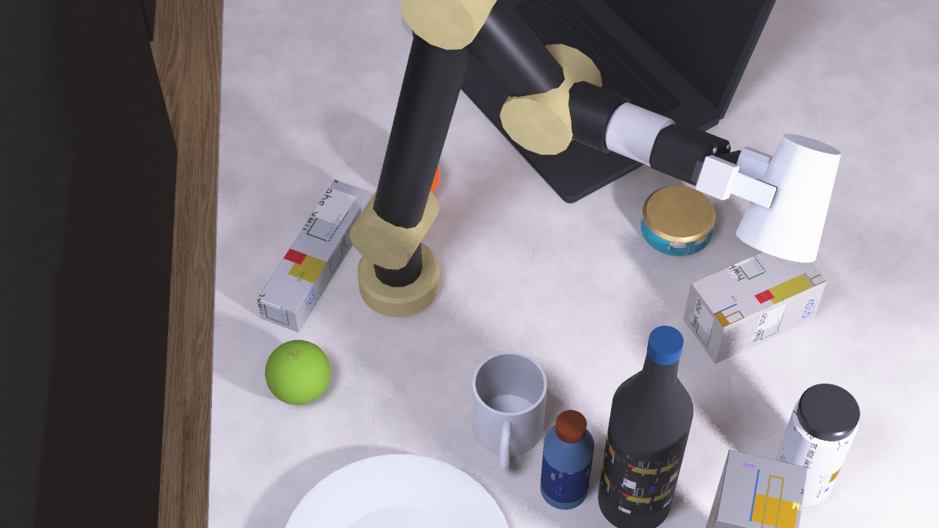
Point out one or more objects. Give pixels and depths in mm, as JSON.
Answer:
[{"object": "bottle", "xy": [567, 461], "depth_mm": 1384}, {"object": "box", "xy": [312, 257], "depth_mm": 1604}]

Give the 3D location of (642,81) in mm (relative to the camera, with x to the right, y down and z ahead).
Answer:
(220, -233, 1803)

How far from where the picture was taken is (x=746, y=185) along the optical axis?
119.6 cm

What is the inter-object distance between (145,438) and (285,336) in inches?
30.49

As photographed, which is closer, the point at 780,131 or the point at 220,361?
the point at 220,361

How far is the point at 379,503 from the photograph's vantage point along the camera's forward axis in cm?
146.0

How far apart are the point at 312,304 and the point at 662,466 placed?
1.545 ft

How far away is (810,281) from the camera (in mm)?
1543

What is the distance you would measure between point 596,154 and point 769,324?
0.319 m

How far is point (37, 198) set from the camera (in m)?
1.691

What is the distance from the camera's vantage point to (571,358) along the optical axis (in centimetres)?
157.0

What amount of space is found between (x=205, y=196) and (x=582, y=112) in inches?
62.25

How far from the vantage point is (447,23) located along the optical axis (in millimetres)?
1196

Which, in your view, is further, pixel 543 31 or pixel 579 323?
pixel 543 31

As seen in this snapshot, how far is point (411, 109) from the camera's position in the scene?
132.6 cm

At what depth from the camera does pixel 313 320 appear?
160.2 centimetres

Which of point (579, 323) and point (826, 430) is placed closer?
point (826, 430)

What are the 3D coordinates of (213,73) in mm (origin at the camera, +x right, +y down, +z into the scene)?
(-530, -394, 2929)
